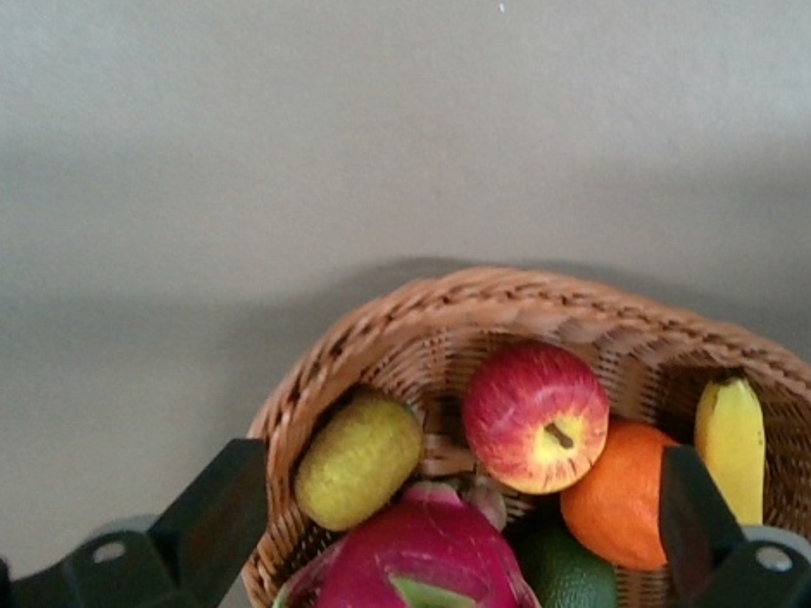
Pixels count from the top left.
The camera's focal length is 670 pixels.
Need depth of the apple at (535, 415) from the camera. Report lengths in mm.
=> 309 mm.
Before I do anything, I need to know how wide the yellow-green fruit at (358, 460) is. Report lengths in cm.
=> Around 5 cm across.
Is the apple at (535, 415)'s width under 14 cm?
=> Yes.
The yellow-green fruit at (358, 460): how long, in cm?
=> I'd guess 7 cm.
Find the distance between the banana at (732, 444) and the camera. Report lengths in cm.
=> 34 cm from the camera.
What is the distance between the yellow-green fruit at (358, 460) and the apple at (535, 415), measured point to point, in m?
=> They're about 0.08 m apart.
